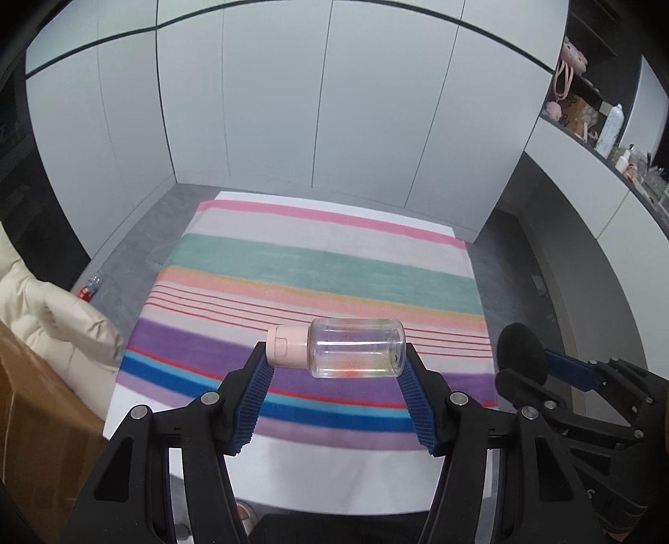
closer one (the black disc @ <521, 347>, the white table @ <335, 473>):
the black disc
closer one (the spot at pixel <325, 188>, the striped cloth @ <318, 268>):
the striped cloth @ <318, 268>
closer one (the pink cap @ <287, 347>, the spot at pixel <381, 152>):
the pink cap @ <287, 347>
